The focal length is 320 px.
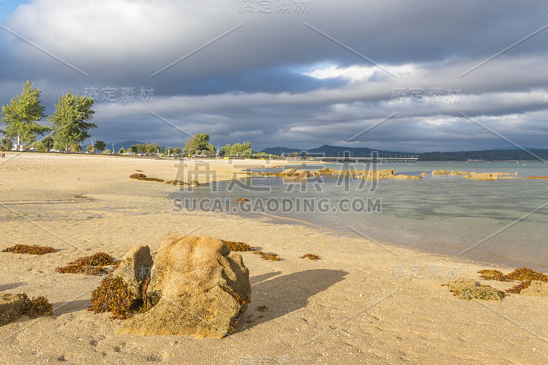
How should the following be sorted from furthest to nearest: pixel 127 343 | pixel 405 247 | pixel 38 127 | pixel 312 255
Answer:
pixel 38 127
pixel 405 247
pixel 312 255
pixel 127 343

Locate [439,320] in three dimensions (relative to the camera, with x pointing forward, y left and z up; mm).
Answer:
(8000, -4160, -3462)

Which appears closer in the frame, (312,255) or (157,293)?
(157,293)

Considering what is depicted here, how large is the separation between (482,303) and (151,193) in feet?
96.9

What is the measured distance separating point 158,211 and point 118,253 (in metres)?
10.6

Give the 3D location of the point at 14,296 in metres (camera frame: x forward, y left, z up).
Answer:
(6.94, 5.65, -2.48)

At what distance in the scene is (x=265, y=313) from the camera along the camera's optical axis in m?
7.98

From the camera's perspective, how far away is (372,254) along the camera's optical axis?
14.5m

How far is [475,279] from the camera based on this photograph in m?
11.5

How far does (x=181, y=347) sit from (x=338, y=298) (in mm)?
4669

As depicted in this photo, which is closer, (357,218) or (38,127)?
(357,218)

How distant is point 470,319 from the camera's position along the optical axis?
8.08m

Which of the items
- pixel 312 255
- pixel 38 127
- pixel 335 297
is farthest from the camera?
pixel 38 127

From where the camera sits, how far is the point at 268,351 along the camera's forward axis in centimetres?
637

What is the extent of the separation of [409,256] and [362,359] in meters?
9.57

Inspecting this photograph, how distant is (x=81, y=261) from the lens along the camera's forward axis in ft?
35.1

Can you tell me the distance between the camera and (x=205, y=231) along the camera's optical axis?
17.5 m

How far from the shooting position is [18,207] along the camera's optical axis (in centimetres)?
1914

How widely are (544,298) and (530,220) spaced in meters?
20.7

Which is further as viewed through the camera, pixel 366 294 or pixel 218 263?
pixel 366 294

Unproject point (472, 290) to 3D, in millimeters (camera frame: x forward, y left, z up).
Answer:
(9617, -6016, -3272)

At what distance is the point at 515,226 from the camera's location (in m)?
23.3

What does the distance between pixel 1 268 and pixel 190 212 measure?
13.6m
